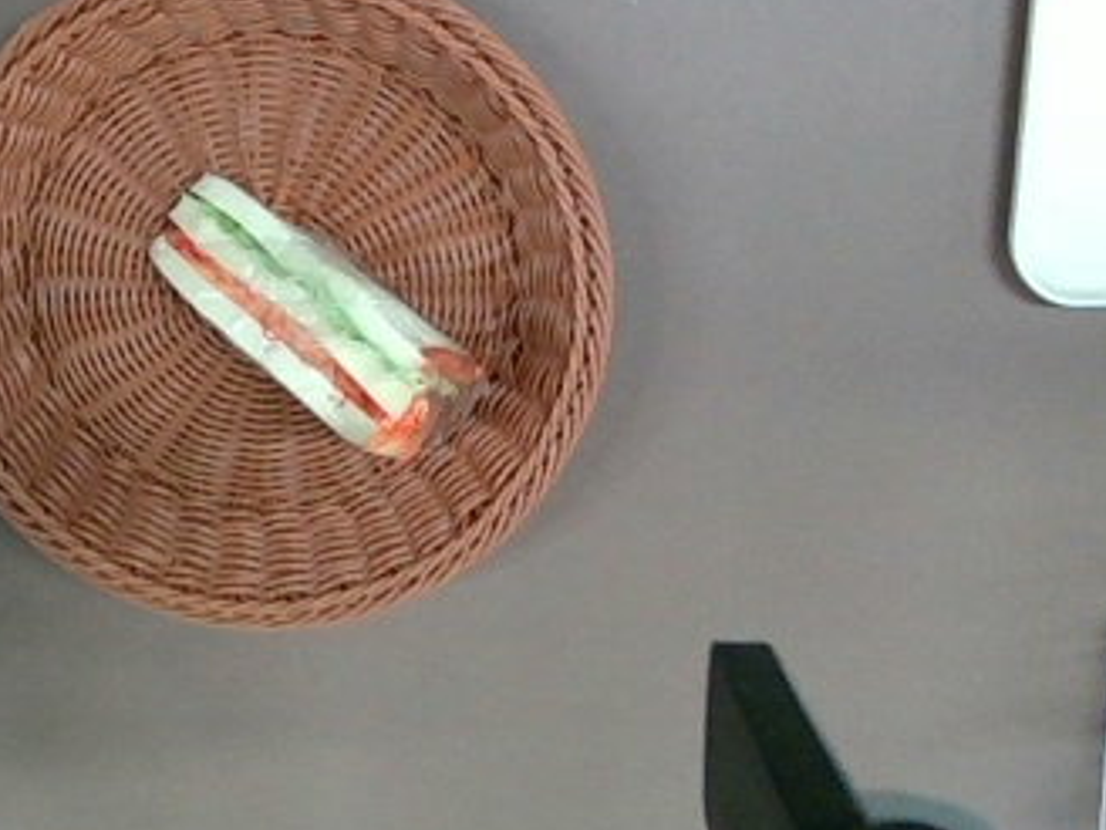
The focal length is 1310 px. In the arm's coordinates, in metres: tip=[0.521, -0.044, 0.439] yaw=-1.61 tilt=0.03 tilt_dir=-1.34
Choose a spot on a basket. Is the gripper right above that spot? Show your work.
Basket: at (69, 325)
Spot straight below the gripper: (374, 208)
Error right in the image ~ -0.138 m
Error up in the image ~ -0.051 m
Image right, in the arm's axes = (cos(yaw), sin(yaw)) = (cos(-1.61), sin(-1.61)) = (-0.039, -0.999)
Image up, in the arm's axes = (-sin(yaw), cos(yaw)) = (0.999, -0.039)
Move = error right * image right + error up * image up = -0.138 * (-0.039, -0.999) + (-0.051) * (0.999, -0.039) = (-0.046, 0.140) m
Goal = tip + move = (0.521, -0.044) + (-0.046, 0.140) = (0.475, 0.096) m
Length of the move = sqrt((-0.046)**2 + 0.140**2) = 0.147 m
Lined up (within 0.02 m)? 0.147 >= 0.02, so no
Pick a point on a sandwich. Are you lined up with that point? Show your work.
Sandwich: at (311, 318)
Spot straight below the gripper: (374, 208)
Error right in the image ~ -0.024 m
Error up in the image ~ -0.032 m
Image right, in the arm's axes = (cos(yaw), sin(yaw)) = (cos(-1.61), sin(-1.61)) = (-0.039, -0.999)
Image up, in the arm's axes = (-sin(yaw), cos(yaw)) = (0.999, -0.039)
Move = error right * image right + error up * image up = -0.024 * (-0.039, -0.999) + (-0.032) * (0.999, -0.039) = (-0.031, 0.025) m
Goal = tip + move = (0.521, -0.044) + (-0.031, 0.025) = (0.490, -0.019) m
Length of the move = sqrt((-0.031)**2 + 0.025**2) = 0.040 m
Lined up (within 0.02 m)? 0.040 >= 0.02, so no
